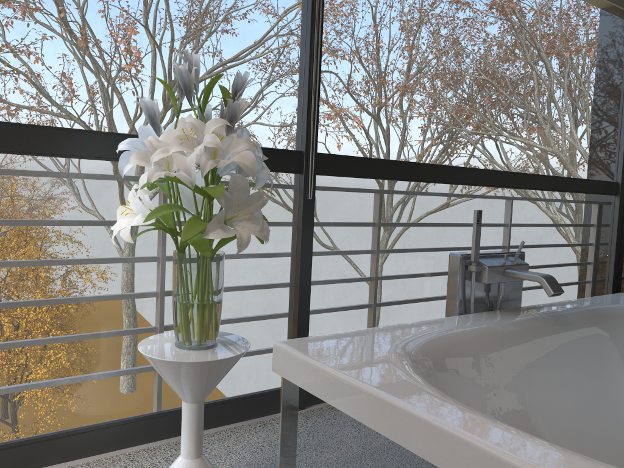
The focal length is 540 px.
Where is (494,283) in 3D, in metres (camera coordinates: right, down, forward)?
(0.68, 0.20, 2.00)

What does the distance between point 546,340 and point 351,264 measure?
601 inches

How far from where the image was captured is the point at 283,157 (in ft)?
7.03

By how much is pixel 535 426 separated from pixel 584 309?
0.65 meters

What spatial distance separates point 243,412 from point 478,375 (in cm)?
95

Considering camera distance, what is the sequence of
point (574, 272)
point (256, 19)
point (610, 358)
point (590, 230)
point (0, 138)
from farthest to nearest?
point (590, 230)
point (574, 272)
point (256, 19)
point (610, 358)
point (0, 138)

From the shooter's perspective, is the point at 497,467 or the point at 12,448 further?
the point at 12,448

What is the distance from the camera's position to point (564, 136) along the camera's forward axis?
12953mm

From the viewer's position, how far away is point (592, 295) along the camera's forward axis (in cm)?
690

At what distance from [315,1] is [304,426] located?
1.68m

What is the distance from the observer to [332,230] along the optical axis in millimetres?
3585

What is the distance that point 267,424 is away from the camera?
6.96 ft

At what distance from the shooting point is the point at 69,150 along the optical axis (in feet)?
5.56

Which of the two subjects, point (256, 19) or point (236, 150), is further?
point (256, 19)

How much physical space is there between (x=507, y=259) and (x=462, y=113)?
42.8 feet

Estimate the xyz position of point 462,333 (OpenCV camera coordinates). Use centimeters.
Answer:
(48, 33, 171)

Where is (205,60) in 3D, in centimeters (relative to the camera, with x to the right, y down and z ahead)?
(-69, -110, 351)

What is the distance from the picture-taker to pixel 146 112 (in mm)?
1390

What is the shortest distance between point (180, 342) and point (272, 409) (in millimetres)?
888

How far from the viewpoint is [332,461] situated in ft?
6.08

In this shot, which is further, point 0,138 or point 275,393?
point 275,393

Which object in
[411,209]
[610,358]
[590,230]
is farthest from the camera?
[411,209]

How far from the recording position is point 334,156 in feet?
7.51
